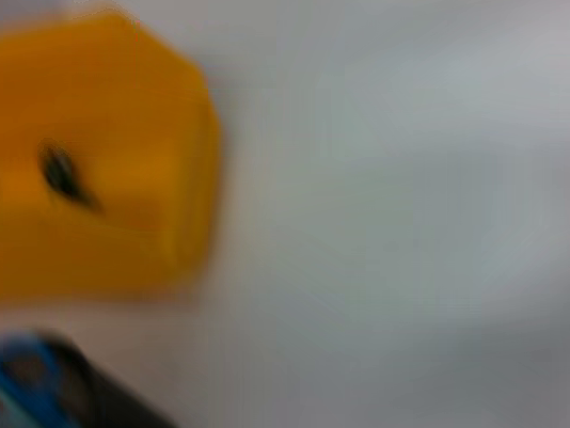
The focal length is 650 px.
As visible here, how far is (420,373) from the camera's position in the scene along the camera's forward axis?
1.171 ft

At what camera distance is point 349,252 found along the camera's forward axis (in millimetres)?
413

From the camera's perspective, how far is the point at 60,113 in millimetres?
465

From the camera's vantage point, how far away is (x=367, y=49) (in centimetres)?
50.5

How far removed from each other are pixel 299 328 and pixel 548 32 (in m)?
0.27

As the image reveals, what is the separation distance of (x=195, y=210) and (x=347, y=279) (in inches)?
4.08

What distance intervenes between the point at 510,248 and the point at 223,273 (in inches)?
7.12

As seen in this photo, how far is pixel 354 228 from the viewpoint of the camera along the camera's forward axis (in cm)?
42.1

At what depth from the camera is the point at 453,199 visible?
1.344ft

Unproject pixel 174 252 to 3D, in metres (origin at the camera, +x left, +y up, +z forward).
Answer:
(0.064, -0.022, 0.373)

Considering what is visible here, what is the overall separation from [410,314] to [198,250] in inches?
5.21

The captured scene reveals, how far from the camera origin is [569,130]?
1.342 feet

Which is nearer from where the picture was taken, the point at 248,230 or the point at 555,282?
the point at 555,282

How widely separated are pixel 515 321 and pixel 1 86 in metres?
0.36

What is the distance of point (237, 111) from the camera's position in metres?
0.52

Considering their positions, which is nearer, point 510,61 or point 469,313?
point 469,313

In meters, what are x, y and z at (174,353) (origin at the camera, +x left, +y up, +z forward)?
(0.070, -0.089, 0.414)

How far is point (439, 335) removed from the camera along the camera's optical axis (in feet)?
1.20

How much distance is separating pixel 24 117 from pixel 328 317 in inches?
10.43

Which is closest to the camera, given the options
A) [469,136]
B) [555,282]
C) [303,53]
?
[555,282]

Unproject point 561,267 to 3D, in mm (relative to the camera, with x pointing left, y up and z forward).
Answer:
(-152, -29, 364)

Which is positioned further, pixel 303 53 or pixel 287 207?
pixel 303 53

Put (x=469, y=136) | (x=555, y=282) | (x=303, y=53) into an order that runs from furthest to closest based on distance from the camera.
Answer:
(x=303, y=53) > (x=469, y=136) > (x=555, y=282)
